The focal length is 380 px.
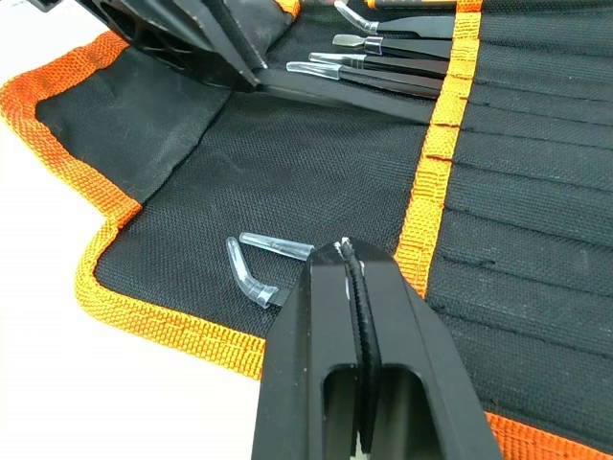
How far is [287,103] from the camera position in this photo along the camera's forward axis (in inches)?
6.03

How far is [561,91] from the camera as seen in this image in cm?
13.7

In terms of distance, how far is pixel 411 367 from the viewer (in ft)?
0.188

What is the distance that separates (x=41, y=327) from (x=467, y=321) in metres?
0.124

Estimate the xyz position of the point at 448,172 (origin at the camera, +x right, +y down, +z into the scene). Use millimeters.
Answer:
(44, -17, 118)

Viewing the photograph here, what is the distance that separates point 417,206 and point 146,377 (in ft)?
0.300

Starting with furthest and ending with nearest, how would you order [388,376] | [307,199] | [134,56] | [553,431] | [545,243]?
1. [134,56]
2. [307,199]
3. [545,243]
4. [553,431]
5. [388,376]

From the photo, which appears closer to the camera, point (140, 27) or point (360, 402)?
point (360, 402)

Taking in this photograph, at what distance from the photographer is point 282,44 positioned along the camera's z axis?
0.180m

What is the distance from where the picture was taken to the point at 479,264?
10.1cm

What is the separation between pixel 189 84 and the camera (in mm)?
159

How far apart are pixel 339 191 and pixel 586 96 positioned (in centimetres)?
9.7

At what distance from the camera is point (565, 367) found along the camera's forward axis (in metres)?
0.085

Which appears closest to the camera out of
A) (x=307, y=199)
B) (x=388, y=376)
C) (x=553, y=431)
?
(x=388, y=376)

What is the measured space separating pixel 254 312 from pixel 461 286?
55 mm

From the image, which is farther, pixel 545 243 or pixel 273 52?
pixel 273 52

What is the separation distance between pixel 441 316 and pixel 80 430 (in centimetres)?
9.7

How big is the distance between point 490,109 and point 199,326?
12.0cm

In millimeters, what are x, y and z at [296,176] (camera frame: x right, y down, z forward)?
(-4, -17, 130)

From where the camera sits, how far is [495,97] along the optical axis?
0.137 metres

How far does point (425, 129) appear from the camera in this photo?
0.439 feet

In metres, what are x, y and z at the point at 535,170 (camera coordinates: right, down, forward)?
(0.069, -0.017, 0.114)

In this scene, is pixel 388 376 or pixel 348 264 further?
pixel 348 264
